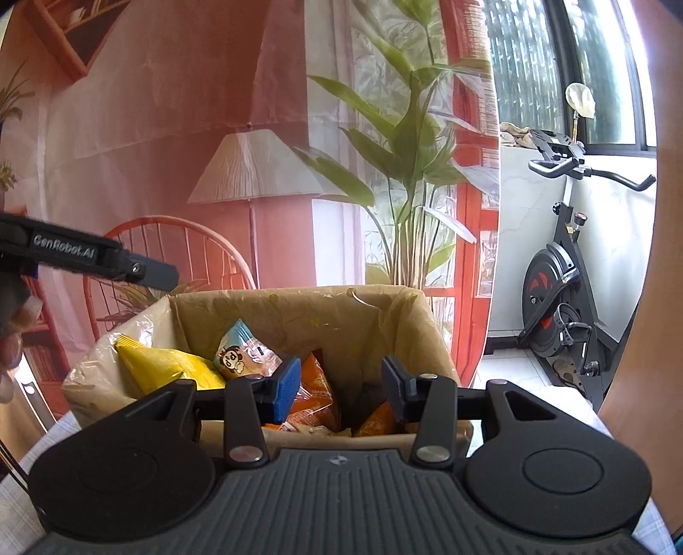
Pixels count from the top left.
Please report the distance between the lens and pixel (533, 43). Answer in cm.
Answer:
117.8
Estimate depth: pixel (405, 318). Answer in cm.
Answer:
30.9
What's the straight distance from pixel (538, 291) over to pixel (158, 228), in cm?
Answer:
141.7
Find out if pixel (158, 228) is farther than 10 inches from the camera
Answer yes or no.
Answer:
Yes.
